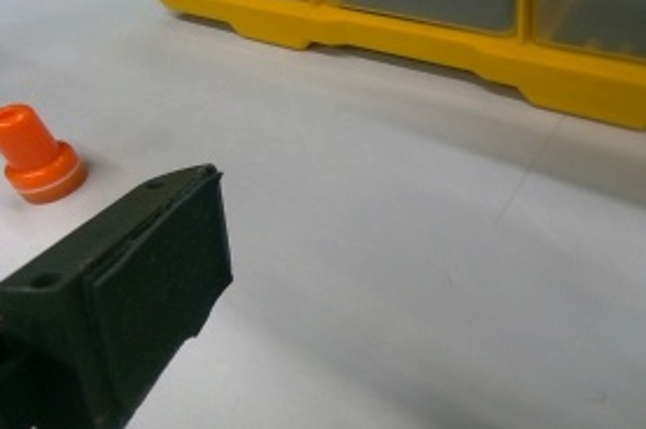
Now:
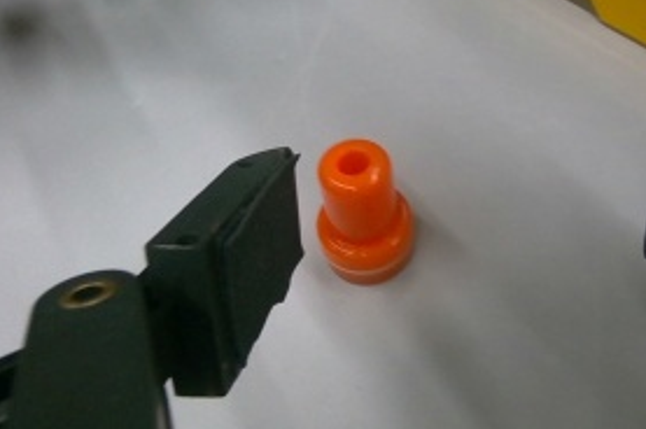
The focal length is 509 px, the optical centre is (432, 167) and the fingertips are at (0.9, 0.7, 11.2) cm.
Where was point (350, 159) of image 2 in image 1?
[6, 113]
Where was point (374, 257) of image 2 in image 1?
[42, 178]
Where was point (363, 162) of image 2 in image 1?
[14, 112]
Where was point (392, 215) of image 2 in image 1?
[55, 151]
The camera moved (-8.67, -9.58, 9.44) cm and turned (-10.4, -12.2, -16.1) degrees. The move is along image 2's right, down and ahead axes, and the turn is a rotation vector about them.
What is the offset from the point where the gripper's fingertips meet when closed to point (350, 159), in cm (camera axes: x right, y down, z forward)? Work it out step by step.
In image 1: (6, 113)
Lens distortion: small
Corrected for the turn = (6, 113) rotated by (10.4, 12.2, 16.1) degrees = (187, -63)
Disparity in y = -63 - 159 = -222 px
Pixels from centre = -63 - 167 = -230 px
Depth = (focal length × move down - pixels from centre × move ahead) / disparity = (509 × (-9.58) - (-230) × 9.44) / (-222) = (-4876.22 - (-2171.2)) / (-222) = -2705.02 / (-222) = 12.2 cm
Right of the camera = (x - centre x) × depth / focal length = (350 - 432) × 12.2 / 509 = -2.0 cm
Down from the camera = (y - centre y) × depth / focal length = (159 - 167) × 12.2 / 509 = -0.2 cm
From the fingertips = (right, down, depth) - fingertips = (-2.0, -0.2, 12.2) - (0.9, 0.7, 11.2) = (-2.9, -0.9, 1.0) cm
Between the fingers? maybe
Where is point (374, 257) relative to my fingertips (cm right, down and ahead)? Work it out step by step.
In image 1: (42, 178)
Lens distortion: small
Corrected for the turn = (42, 178) rotated by (10.4, 12.2, 16.1) degrees = (205, 5)
Disparity in y = 5 - 257 = -252 px
Pixels from centre = 5 - 167 = -162 px
Depth = (focal length × move down - pixels from centre × move ahead) / disparity = (509 × (-9.58) - (-162) × 9.44) / (-252) = (-4876.22 - (-1529.28)) / (-252) = -3346.94 / (-252) = 13.3 cm
Right of the camera = (x - centre x) × depth / focal length = (374 - 432) × 13.3 / 509 = -1.5 cm
Down from the camera = (y - centre y) × depth / focal length = (257 - 167) × 13.3 / 509 = 2.4 cm
From the fingertips = (right, down, depth) - fingertips = (-1.5, 2.4, 13.3) - (0.9, 0.7, 11.2) = (-2.4, 1.7, 2.1) cm
Between the fingers? no
